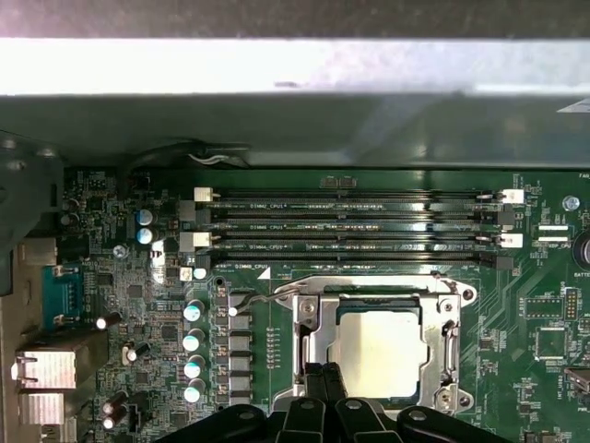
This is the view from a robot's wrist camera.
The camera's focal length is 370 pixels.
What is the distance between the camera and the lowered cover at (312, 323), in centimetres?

18.0cm

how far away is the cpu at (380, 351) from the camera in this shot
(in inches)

7.0in

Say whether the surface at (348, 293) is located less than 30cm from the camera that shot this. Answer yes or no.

yes

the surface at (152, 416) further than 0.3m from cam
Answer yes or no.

no

